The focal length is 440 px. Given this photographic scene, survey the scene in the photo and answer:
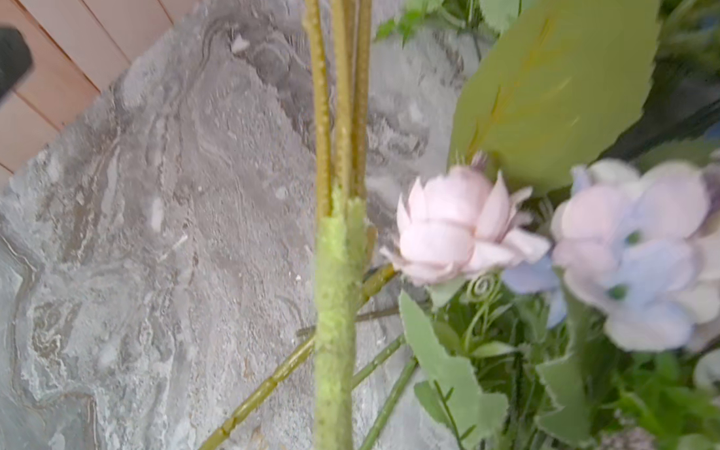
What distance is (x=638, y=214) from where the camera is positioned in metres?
0.149

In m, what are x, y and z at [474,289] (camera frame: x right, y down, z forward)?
(0.039, 0.022, 0.156)

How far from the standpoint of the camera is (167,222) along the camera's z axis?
0.349 meters

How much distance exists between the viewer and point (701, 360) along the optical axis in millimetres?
145

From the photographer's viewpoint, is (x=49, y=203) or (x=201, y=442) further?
(x=49, y=203)

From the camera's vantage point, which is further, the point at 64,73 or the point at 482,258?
the point at 64,73

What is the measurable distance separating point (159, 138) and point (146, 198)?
2.40 inches

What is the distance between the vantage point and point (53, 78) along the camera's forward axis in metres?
0.479

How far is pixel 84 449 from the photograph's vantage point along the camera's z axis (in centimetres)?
27.2

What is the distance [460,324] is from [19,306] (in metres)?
0.375

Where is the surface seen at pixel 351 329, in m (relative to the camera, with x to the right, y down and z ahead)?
(-0.002, 0.018, 0.078)

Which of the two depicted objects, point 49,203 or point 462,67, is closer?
point 462,67

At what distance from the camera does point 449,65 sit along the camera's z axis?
13.92 inches

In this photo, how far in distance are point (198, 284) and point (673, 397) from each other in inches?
10.96

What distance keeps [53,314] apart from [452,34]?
0.382 m

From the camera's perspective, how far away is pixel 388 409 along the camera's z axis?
241 millimetres

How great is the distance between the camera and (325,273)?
0.257 ft
